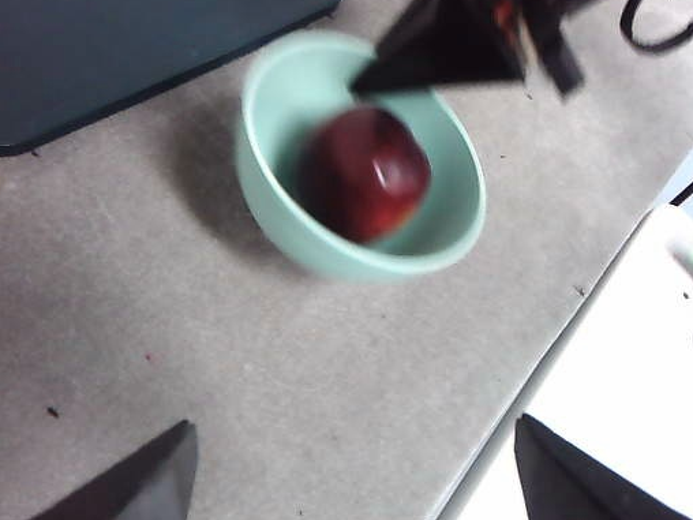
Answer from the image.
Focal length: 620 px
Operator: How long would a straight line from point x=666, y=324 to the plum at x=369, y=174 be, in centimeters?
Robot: I get 26.5 centimeters.
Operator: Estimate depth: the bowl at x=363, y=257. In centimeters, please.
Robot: 27.1 centimeters.
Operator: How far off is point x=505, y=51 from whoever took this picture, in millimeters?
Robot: 276 millimeters, roughly.
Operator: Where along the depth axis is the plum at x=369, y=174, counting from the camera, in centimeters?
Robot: 28.8 centimeters or so.
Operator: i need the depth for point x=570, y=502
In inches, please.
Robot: The depth is 3.6 inches.
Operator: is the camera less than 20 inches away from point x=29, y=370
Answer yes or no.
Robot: yes
